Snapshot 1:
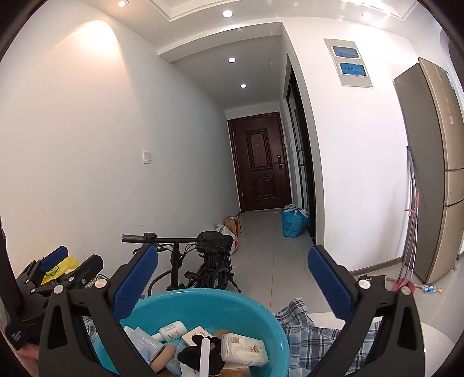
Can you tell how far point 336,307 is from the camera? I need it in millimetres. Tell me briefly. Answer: Estimated at 64 millimetres.
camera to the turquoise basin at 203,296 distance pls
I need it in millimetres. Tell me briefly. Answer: It's 355 millimetres away.
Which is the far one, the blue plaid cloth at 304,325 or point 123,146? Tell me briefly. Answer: point 123,146
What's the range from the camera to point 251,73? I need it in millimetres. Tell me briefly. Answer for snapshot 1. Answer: Somewhere near 2201 millimetres.
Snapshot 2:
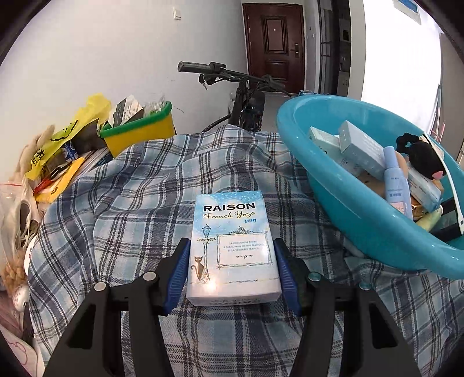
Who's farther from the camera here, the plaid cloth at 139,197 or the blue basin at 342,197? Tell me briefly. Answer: I'd go with the plaid cloth.
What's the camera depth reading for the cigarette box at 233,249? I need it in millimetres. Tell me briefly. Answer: Depth: 111 millimetres.
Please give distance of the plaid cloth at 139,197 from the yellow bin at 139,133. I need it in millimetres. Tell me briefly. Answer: Looks like 111 millimetres.
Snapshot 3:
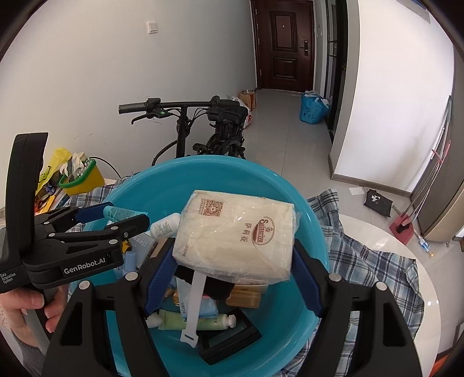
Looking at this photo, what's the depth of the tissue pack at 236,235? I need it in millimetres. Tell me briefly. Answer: About 109 millimetres from the camera.
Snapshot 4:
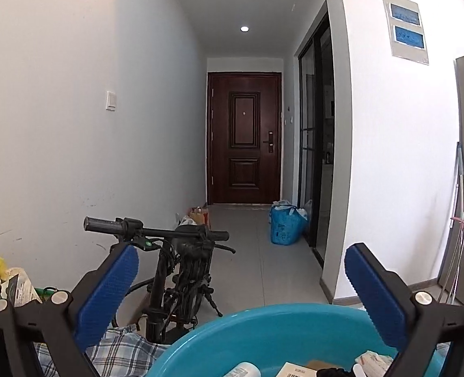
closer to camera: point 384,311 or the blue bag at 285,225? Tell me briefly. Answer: Point 384,311 sits closer.
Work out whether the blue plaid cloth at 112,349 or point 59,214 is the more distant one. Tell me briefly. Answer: The more distant is point 59,214.
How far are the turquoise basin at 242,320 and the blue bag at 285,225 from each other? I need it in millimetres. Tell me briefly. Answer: Straight line: 2319 millimetres.
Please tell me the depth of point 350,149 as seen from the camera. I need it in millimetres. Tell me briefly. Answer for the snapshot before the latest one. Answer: Close to 1148 millimetres.
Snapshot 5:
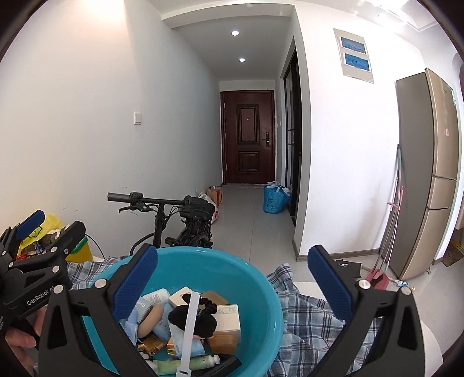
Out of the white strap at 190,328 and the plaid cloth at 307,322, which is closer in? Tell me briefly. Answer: The white strap is closest.
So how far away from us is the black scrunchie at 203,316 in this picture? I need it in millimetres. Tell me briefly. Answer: The depth is 211 millimetres.
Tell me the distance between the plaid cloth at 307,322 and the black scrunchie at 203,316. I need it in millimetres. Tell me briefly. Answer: Just about 210 millimetres.
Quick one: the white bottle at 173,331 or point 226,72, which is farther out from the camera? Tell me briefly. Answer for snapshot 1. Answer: Point 226,72, by depth.
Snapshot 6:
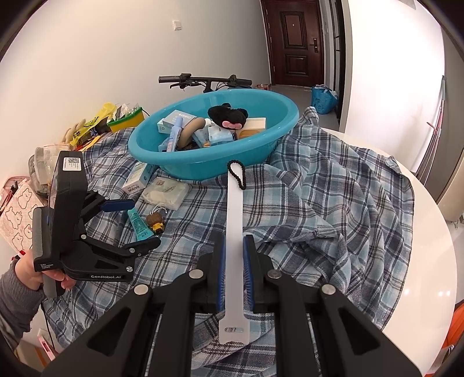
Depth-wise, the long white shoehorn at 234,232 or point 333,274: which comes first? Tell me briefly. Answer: The long white shoehorn at 234,232 is closest.
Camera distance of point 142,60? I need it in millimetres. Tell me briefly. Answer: Close to 769 millimetres.
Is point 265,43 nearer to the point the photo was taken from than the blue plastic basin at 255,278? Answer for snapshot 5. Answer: no
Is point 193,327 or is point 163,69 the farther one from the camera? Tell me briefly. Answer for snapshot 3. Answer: Point 163,69, it's more distant.
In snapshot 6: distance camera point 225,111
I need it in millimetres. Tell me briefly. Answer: It's 299 millimetres away.
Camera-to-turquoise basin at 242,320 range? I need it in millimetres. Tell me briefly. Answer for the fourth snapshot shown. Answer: Its depth is about 321 millimetres.
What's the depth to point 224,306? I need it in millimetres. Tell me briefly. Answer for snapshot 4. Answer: Point 224,306 sits about 1593 millimetres away.
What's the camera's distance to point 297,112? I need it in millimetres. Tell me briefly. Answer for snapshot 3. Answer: Depth: 2433 millimetres.
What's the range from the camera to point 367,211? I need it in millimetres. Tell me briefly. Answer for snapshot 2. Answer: Estimated at 74 millimetres.
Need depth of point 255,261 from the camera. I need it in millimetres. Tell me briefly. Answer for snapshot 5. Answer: Around 1591 millimetres.
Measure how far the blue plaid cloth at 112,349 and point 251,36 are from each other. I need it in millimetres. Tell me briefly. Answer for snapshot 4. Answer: Approximately 3437 millimetres.
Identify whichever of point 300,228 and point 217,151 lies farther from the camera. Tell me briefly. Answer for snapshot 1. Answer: Probably point 217,151.
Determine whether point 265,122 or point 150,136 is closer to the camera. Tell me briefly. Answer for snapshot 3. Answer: Point 150,136 is nearer the lens.
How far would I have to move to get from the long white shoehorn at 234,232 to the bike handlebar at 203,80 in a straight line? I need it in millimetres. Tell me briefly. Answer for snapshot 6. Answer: 851 millimetres
